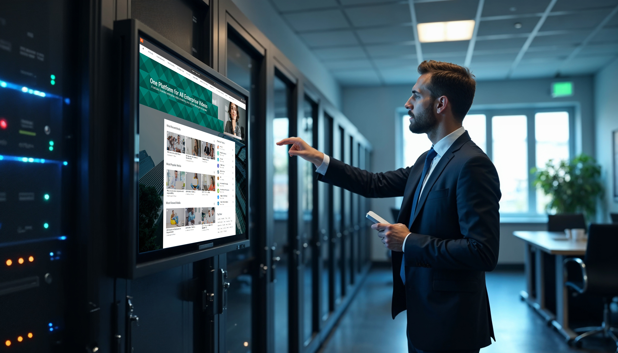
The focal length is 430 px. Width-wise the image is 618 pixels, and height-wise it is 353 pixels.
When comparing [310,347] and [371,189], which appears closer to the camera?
[371,189]

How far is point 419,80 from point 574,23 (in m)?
4.35

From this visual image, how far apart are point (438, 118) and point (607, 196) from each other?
6527 mm

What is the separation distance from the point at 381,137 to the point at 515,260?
10.5ft

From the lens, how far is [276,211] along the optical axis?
282 centimetres

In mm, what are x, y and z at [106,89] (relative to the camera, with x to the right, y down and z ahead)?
(-517, -224, 1097)

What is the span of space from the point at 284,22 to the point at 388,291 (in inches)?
147

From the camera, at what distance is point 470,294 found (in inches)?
60.4

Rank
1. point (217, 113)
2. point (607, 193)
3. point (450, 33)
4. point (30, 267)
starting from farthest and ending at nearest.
1. point (607, 193)
2. point (450, 33)
3. point (217, 113)
4. point (30, 267)

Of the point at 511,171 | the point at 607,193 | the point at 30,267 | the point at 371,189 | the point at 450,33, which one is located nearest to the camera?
the point at 30,267

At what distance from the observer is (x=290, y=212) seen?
9.55ft

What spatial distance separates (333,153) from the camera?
4.43 metres

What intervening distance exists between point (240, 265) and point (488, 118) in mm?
7165

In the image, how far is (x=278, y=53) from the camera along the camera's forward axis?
100 inches

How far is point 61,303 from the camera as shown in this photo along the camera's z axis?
1029 millimetres

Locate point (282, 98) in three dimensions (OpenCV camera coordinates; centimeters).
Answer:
(-17, -51, 280)

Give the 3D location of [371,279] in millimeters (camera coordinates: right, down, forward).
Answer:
(990, 1621, 6754)

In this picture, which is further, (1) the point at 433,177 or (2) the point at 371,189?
(2) the point at 371,189

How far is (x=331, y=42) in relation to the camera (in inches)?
218

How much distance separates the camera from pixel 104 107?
1086 millimetres

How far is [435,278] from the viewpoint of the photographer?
1548 mm

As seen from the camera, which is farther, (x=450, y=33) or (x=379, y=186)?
(x=450, y=33)

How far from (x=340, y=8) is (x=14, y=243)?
4141 millimetres
